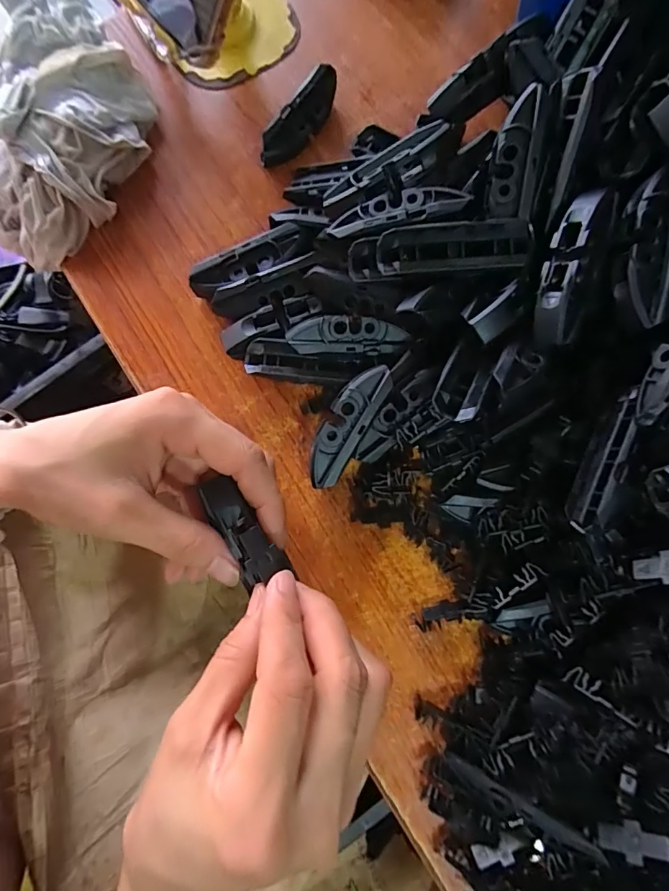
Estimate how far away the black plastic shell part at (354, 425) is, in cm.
23.5
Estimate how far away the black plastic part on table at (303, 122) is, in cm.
28.7
